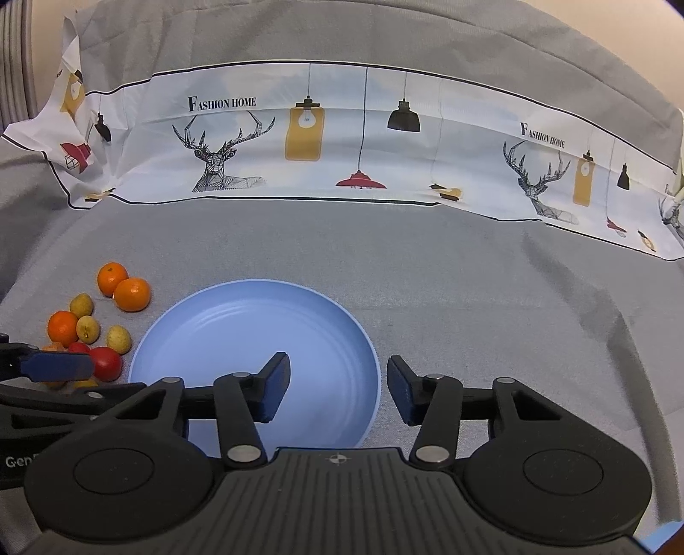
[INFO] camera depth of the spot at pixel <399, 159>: 0.533 meters
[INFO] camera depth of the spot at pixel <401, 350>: 0.287 meters
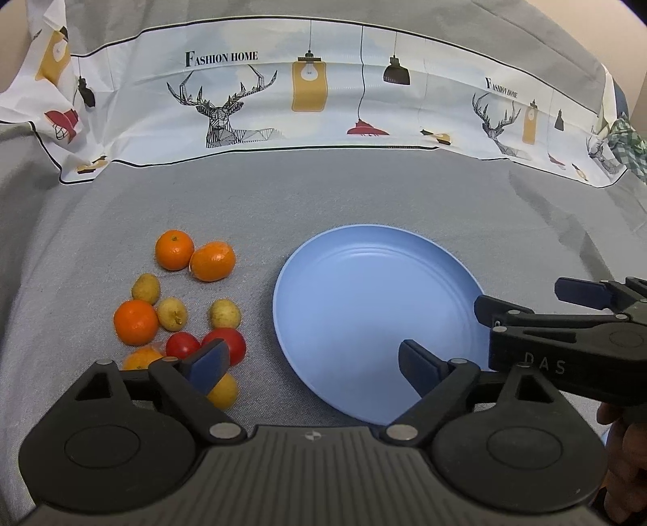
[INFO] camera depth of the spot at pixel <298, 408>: 0.207 meters
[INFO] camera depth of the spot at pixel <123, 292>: 0.246 meters
